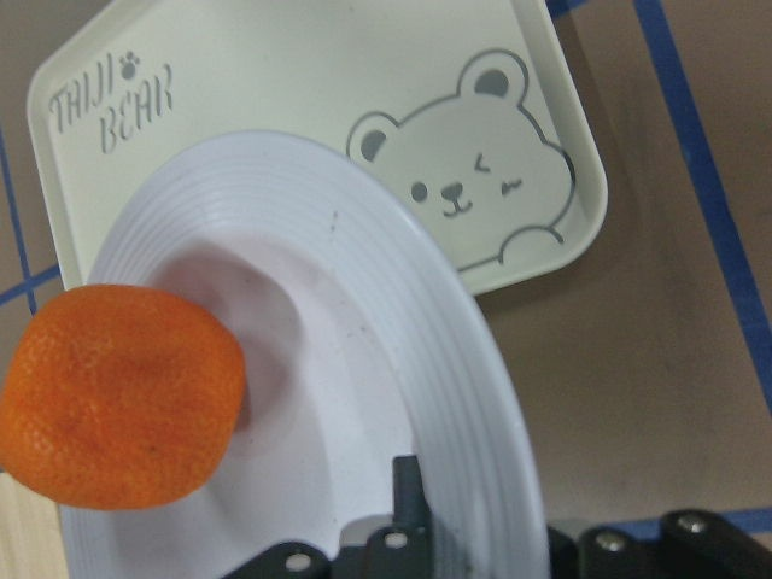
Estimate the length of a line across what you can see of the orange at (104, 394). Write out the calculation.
Physical size ~ 7.9 cm
Edges: (11, 363), (230, 436)
Size in the image = sqrt((230 - 11)**2 + (436 - 363)**2) = 231 px
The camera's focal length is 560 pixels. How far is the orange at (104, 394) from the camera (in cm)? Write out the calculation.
Depth = focal length * physical size / size in the image = 560 * 7.9 / 231 = 19.2 cm
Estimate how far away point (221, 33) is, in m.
0.351
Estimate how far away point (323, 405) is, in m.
0.200
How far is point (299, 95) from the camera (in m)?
0.324
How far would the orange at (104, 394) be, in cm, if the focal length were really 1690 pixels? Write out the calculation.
Depth = focal length * physical size / size in the image = 1690 * 7.9 / 231 = 57.8 cm
